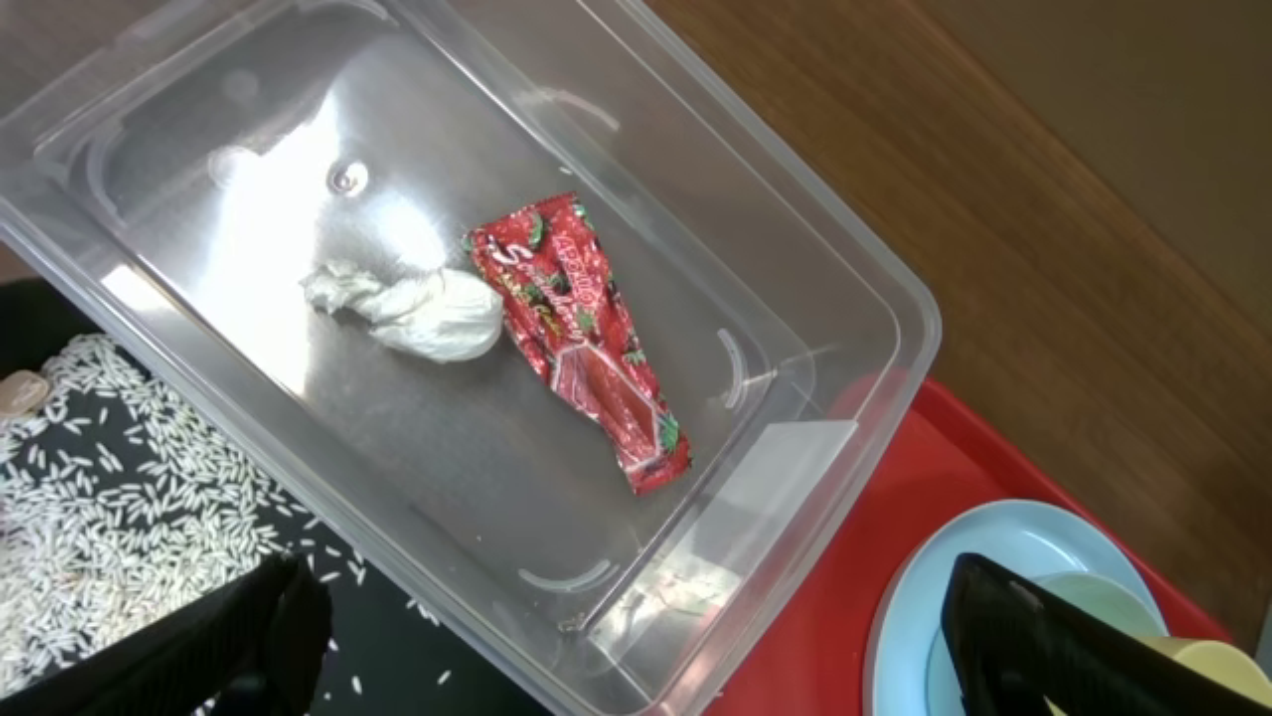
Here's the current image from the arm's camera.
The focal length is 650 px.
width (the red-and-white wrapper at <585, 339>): 4.6 cm
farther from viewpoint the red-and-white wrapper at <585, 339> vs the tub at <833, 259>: The red-and-white wrapper
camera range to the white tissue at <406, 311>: 24.7 cm
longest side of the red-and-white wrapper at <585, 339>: 13.6 cm
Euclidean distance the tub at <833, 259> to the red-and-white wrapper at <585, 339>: 10.9 cm
